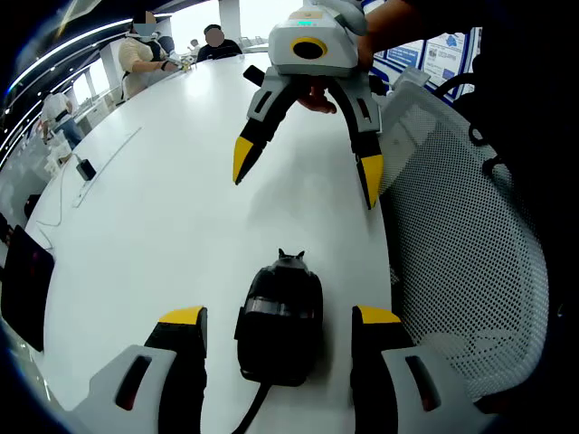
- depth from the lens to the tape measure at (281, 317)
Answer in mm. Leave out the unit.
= 76
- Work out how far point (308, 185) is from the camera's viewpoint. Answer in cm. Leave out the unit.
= 25.2
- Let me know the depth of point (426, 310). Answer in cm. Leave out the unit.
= 14.4
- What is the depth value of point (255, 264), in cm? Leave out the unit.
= 18.9
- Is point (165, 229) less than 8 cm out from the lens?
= no
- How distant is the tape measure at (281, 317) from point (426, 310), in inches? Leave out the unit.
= 6.8
